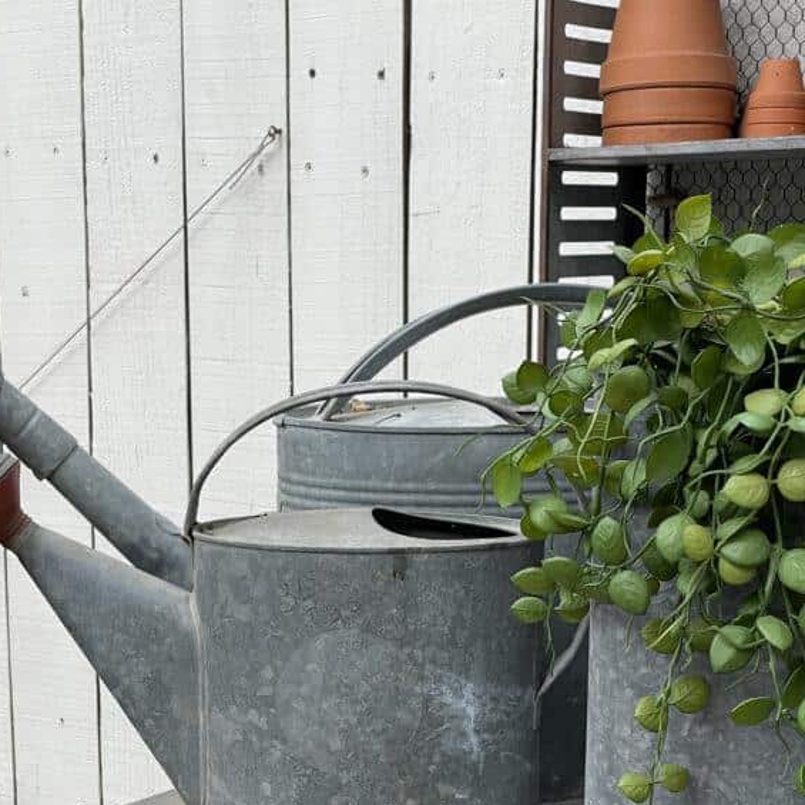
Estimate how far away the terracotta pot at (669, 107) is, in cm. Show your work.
Edges: (603, 107), (738, 105)
True size ≈ 11.4 cm
Apparent size = √((738 - 603)² + (107 - 105)²) = 135 px
Focal length ≈ 1660 px
Distance = focal length · true size / apparent size = 1660 · 11.4 / 135 = 140.2 cm
